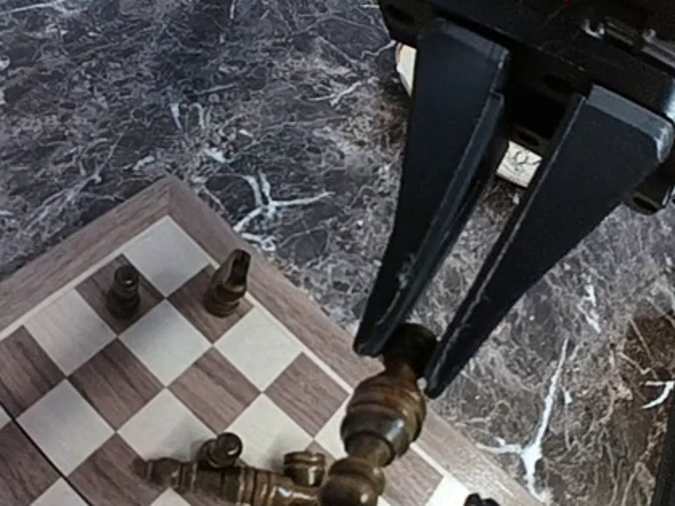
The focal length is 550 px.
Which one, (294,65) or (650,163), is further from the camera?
(294,65)

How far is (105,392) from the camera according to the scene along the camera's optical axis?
208mm

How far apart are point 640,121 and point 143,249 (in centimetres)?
21.9

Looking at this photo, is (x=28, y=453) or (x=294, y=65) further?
(x=294, y=65)

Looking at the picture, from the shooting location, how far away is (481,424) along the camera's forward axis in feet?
0.99

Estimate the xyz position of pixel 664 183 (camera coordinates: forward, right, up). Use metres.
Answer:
(0.132, 0.090, 0.018)

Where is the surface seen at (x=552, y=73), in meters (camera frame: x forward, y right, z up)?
(0.104, 0.045, 0.037)

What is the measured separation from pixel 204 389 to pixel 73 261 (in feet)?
0.28

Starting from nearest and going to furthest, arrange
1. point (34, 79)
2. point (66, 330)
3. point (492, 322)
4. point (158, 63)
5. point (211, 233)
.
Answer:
point (492, 322)
point (66, 330)
point (211, 233)
point (34, 79)
point (158, 63)

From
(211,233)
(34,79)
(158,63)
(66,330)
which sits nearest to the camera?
(66,330)

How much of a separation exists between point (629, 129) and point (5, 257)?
27.0 centimetres

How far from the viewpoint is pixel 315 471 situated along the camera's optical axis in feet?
0.69

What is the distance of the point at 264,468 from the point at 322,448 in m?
0.03

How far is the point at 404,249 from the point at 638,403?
0.34 metres

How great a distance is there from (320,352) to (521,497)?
0.428 ft

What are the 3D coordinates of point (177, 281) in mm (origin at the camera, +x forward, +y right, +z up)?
(250, -74, -14)

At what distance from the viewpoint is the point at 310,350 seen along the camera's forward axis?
25.8 cm

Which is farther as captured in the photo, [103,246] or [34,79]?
[34,79]

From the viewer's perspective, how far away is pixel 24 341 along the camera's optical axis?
0.668 feet

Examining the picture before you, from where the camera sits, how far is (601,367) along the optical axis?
0.37 metres

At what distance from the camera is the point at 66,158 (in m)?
0.29

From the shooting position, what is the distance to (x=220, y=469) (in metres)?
0.20

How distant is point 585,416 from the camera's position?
0.34 m
